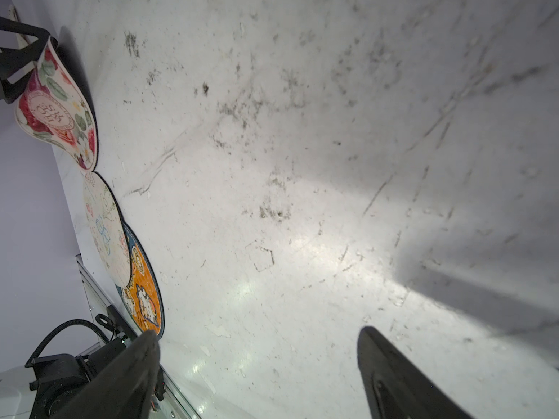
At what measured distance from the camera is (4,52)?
0.759 ft

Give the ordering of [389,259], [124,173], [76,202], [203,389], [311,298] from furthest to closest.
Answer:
1. [76,202]
2. [203,389]
3. [124,173]
4. [311,298]
5. [389,259]

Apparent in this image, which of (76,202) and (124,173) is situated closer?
(124,173)

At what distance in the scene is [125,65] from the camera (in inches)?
7.96

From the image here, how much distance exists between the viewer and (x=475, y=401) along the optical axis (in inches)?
4.38

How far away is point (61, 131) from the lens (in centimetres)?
31.3

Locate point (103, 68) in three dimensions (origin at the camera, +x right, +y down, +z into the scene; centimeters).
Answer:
(-17.9, -13.4, 22.7)

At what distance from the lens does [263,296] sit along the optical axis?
17.3 centimetres

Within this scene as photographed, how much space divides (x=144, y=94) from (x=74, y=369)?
1.265 feet

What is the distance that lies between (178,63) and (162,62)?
2.2 centimetres

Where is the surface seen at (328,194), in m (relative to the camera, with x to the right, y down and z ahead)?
(0.023, -0.007, 0.124)

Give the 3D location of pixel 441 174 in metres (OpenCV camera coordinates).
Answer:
(0.059, -0.012, 0.096)

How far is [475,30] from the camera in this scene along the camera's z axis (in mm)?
80

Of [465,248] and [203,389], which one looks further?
[203,389]

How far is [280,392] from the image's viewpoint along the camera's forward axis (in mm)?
192

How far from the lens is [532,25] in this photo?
0.244ft

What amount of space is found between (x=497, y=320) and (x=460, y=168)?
5.5 cm

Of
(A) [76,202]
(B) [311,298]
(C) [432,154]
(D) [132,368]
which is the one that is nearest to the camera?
(D) [132,368]

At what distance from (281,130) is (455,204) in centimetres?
8.1

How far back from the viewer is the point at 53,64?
0.26 m

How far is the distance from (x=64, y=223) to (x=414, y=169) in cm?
71.4

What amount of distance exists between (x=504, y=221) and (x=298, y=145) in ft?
0.27

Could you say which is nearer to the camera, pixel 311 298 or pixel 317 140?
pixel 317 140
